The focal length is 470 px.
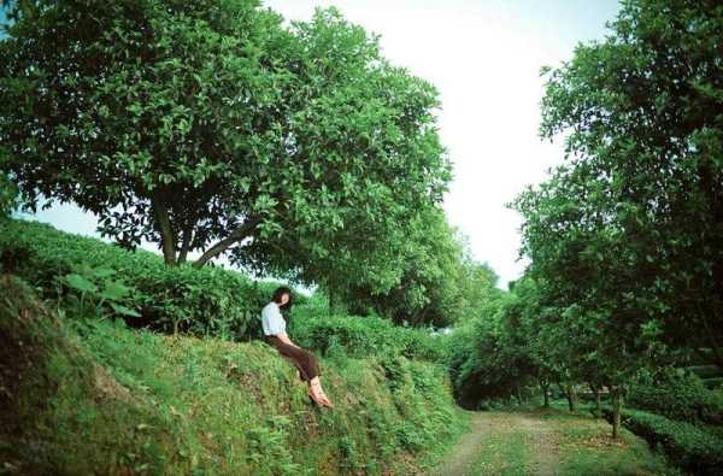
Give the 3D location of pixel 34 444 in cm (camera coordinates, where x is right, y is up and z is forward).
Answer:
(-301, -190, 431)

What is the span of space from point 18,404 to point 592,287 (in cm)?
1033

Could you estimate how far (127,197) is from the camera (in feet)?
41.9

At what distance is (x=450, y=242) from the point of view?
3691 centimetres

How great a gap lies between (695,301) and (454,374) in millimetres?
36093

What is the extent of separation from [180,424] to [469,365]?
1393 inches

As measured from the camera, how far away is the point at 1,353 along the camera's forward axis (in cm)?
464

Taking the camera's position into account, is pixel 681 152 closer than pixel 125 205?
Yes

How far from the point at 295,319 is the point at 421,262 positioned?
17.7 meters

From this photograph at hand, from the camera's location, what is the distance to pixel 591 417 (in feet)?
106

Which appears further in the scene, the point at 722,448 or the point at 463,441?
the point at 463,441

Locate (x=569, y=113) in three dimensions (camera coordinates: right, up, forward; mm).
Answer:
(4932, 2945, 11094)

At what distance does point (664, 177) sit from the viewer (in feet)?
30.1

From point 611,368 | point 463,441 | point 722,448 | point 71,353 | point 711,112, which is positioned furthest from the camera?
point 463,441

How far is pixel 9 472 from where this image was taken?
4.02m

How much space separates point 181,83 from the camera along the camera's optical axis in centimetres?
1070

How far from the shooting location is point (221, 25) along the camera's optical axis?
12133 millimetres

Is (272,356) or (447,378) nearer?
(272,356)

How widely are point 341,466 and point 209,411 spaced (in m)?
5.11

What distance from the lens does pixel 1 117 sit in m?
10.9

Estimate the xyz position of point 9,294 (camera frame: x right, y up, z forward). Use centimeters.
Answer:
(-380, -61, 504)

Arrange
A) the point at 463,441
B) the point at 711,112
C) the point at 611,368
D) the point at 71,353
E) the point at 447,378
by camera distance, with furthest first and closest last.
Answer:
the point at 447,378, the point at 463,441, the point at 611,368, the point at 711,112, the point at 71,353

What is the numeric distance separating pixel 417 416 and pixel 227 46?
15551 millimetres
